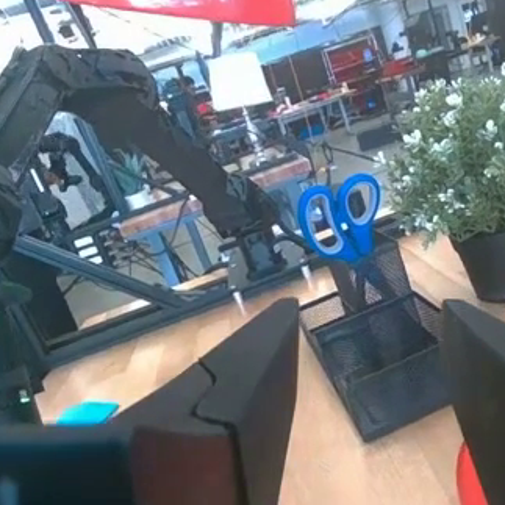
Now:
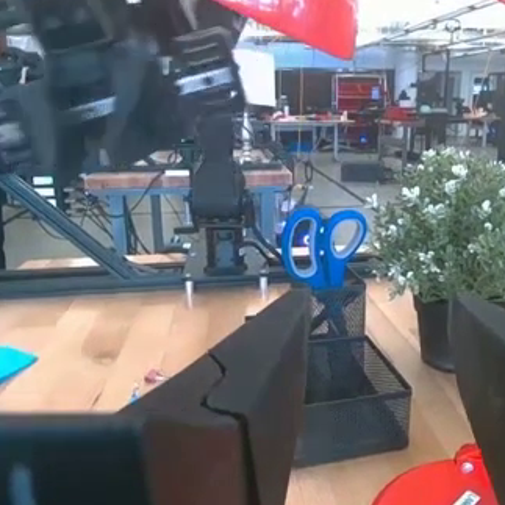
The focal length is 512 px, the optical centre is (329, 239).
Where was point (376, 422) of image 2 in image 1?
[445, 372]
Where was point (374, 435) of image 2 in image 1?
[446, 385]
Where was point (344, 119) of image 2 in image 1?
[346, 90]
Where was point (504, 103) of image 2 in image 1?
[499, 21]
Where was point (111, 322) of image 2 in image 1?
[176, 352]
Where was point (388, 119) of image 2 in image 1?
[388, 76]
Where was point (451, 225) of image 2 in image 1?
[462, 157]
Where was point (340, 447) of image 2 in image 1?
[416, 406]
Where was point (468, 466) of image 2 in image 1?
out of view
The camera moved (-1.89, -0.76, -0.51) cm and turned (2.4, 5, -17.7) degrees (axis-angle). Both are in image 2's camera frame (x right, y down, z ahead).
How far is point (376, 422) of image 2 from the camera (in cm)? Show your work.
In image 1: (445, 372)
Lens distortion: small
Corrected for the turn = (445, 372) rotated by (-2.4, -5, 17.7) degrees = (352, 415)
Parallax in x = 352 - 376 = -24 px
Pixels from centre = 352 - 329 = 23 px
Depth = (focal length * move right - pixels from centre * move ahead) / parallax = (512 * (-1.89) - 23 * (-0.51)) / (-24) = (-967.68 - (-11.73)) / (-24) = -955.95 / (-24) = 39.8 cm
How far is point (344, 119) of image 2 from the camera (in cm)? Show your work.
In image 1: (346, 90)
Lens distortion: small
Corrected for the turn = (346, 90) rotated by (-2.4, -5, 17.7) degrees = (343, 118)
Parallax in x = 343 - 344 = -1 px, too small to triangulate
Depth by eye ≈ 445.0 cm
